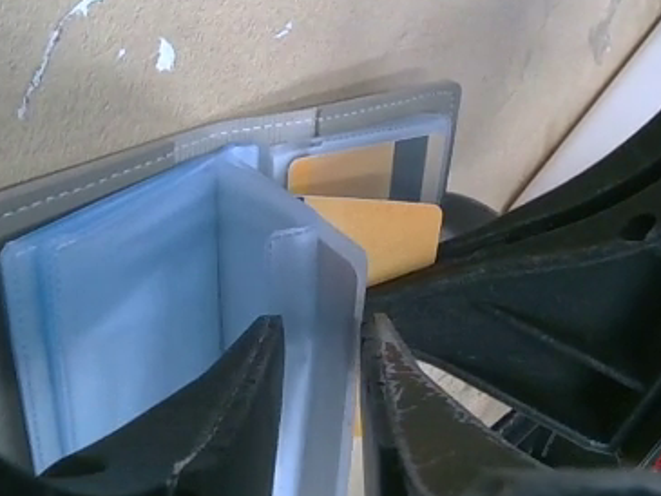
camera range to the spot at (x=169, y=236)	6.5 in
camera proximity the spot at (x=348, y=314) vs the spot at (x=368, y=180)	the spot at (x=348, y=314)
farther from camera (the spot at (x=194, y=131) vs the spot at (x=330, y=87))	the spot at (x=330, y=87)
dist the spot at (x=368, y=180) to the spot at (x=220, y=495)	5.9 in
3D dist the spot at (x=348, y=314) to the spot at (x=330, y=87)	3.1 in
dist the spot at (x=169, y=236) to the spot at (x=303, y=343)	1.6 in
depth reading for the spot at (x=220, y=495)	2.8 in
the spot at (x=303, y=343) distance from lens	6.2 in
